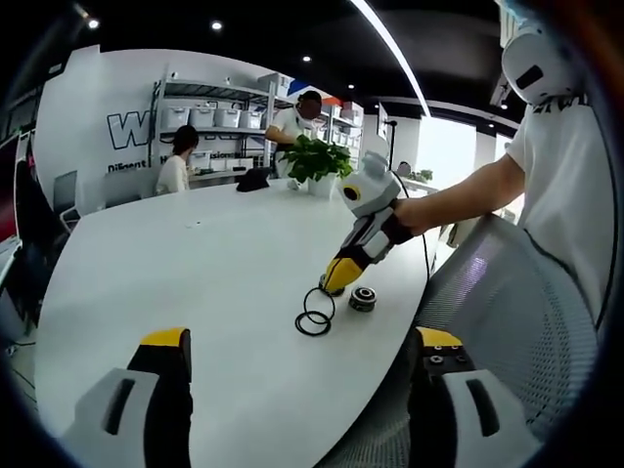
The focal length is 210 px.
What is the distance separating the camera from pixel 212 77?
6.923 feet

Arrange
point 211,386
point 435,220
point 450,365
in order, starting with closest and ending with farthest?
point 450,365
point 211,386
point 435,220

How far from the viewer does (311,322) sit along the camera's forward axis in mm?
259

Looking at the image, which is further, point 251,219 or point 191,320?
point 251,219

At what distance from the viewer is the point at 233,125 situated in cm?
211.0

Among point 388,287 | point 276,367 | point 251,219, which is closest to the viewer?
point 276,367

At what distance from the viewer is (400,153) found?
15.986 feet

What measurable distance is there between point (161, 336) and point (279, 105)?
3.447 meters

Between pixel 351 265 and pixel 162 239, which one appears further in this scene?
pixel 162 239

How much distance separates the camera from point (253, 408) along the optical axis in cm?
13.6

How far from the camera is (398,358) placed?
0.206 m

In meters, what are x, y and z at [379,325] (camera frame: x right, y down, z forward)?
(0.096, 0.128, 0.259)

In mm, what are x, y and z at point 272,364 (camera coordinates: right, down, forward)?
(-43, 143, 191)

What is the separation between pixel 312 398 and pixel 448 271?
0.345 meters

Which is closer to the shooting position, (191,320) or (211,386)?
(211,386)

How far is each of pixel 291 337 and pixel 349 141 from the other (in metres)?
4.821

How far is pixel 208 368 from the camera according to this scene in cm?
16.9

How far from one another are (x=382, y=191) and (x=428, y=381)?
238 millimetres

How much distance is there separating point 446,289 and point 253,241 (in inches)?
17.05

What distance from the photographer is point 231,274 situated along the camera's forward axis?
1.140 ft

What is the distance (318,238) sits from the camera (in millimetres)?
529

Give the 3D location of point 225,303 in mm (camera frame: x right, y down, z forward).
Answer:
(-128, 102, 275)

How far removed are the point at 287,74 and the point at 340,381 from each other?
420.9 centimetres
